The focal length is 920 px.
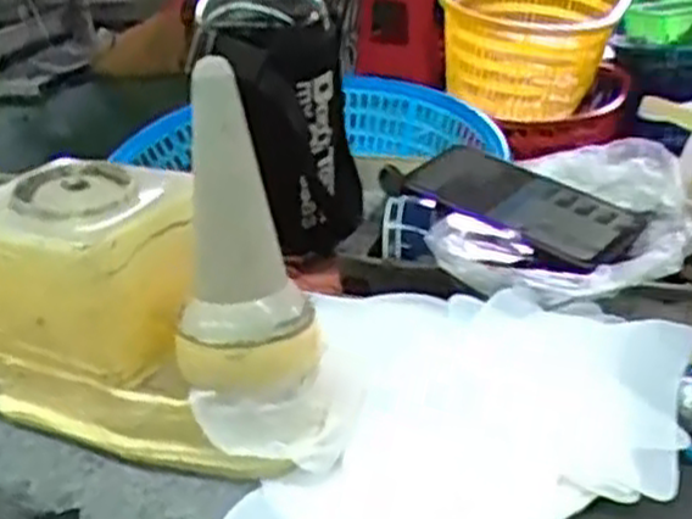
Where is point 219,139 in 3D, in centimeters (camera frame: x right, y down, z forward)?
(-5.9, -5.6, 43.2)

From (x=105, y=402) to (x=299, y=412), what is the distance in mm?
103

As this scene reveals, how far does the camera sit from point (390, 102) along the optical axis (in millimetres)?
1302

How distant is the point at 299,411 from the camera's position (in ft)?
1.471

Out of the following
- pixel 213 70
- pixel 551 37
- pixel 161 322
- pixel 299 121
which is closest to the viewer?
pixel 213 70

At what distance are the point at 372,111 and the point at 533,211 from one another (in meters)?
0.734

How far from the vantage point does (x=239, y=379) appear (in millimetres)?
436

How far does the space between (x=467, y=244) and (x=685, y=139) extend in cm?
17.1

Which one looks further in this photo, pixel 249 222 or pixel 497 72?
pixel 497 72

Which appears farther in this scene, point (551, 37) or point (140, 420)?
point (551, 37)

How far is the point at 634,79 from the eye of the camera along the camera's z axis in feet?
7.156

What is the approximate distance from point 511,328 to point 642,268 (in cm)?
8.2

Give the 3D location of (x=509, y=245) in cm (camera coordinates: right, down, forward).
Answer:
(10.4, -0.9, 59.2)

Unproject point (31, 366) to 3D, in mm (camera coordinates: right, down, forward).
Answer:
(-168, 57, 487)

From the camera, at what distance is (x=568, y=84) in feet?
7.105

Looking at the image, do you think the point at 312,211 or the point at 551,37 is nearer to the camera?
the point at 312,211

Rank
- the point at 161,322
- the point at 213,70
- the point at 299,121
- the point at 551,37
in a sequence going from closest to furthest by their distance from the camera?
the point at 213,70 → the point at 161,322 → the point at 299,121 → the point at 551,37

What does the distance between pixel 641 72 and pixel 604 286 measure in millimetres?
1771

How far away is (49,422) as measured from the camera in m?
0.493

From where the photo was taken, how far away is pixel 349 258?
61.9 centimetres

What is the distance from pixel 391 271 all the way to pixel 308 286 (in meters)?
0.063

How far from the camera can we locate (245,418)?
44.3cm

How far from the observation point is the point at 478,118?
1205 mm
